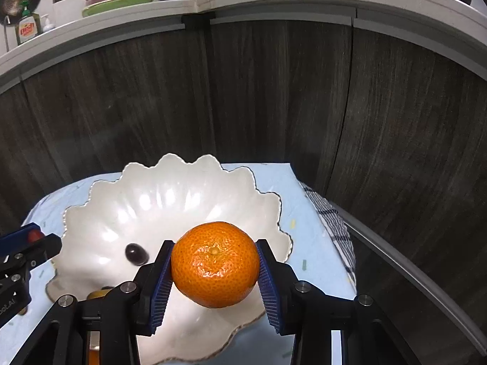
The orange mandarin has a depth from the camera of 8.9 centimetres.
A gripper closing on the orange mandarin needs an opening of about 4.1 centimetres.
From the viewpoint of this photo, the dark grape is 24.5 centimetres away.
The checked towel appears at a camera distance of 28.2 centimetres.
